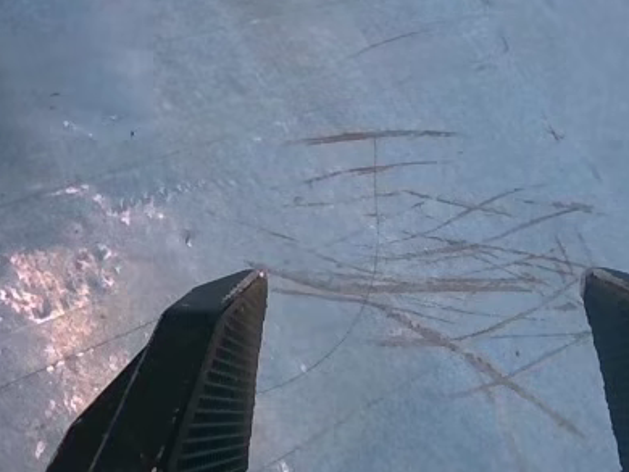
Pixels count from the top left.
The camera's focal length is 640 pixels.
> What's the distance from my viewpoint to the point at <326, 327>? Tell me briefly.
Around 0.151 m.
> Find the depth of the point at <257, 166>. Answer in a sentence.
It's roughly 0.166 m from the lens.
> I'd like the distance from the camera to the point at <489, 42>. Answer in a sentence.
I'd say 0.213 m.
> Compute the depth of the point at <173, 377> in camera coordinates. Tell me briefly.
Approximately 0.073 m.
> Depth check: which is nearer the camera, the point at <50, 279> or the point at <445, 202>? Tell me briefly.
Looks like the point at <50, 279>.
> Depth reading at the point at <555, 263>? Tell me briefly.
About 0.176 m.
> how far the point at <326, 327> from the point at <173, 377>
Answer in a sentence.
I get 0.081 m.
